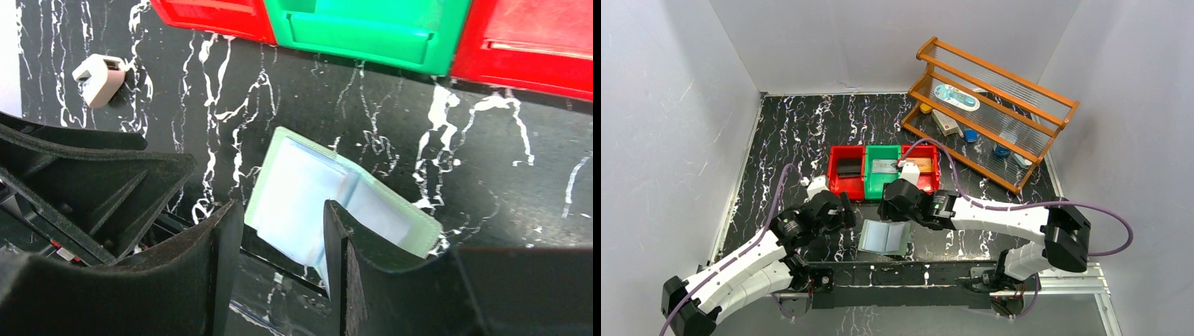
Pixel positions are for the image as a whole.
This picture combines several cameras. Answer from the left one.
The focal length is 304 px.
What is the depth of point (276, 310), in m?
0.312
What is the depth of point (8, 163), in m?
0.134
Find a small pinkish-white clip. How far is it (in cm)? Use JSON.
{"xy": [99, 69], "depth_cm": 33.0}
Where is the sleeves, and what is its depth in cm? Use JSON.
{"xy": [308, 189], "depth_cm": 25.2}
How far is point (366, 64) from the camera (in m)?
0.230
